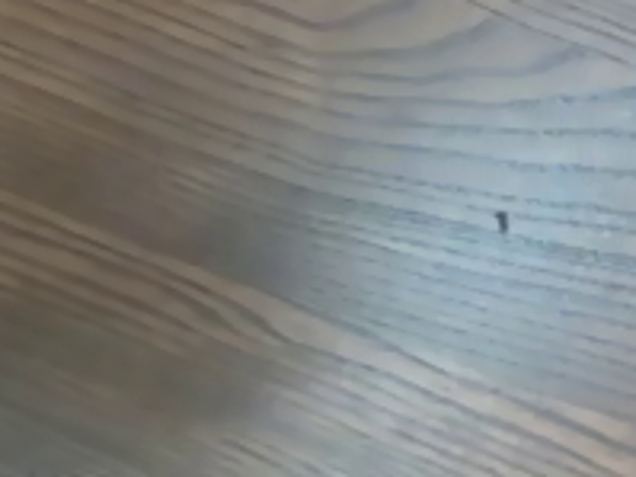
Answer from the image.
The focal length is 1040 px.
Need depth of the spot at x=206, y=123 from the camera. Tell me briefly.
Somewhere near 38.2 cm.
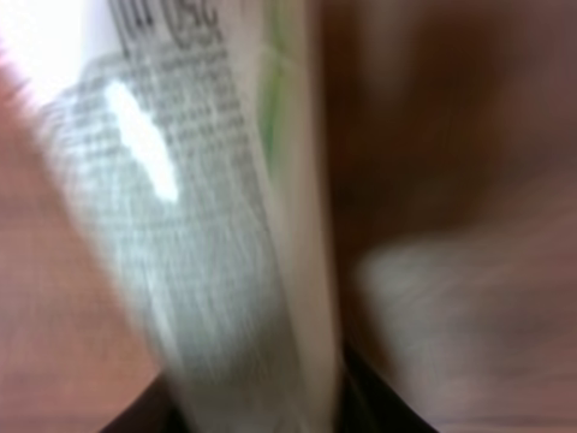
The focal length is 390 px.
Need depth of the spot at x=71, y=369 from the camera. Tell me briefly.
Somewhere near 16.5 cm.
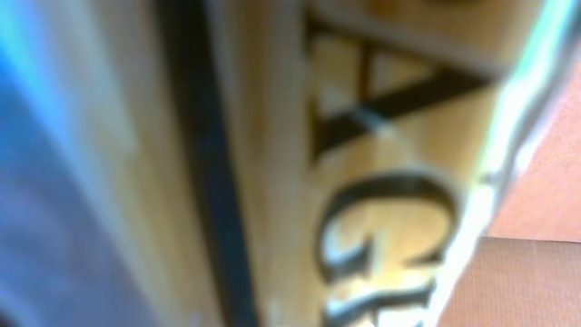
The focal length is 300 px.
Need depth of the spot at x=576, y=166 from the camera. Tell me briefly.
Somewhere near 32.7 cm.
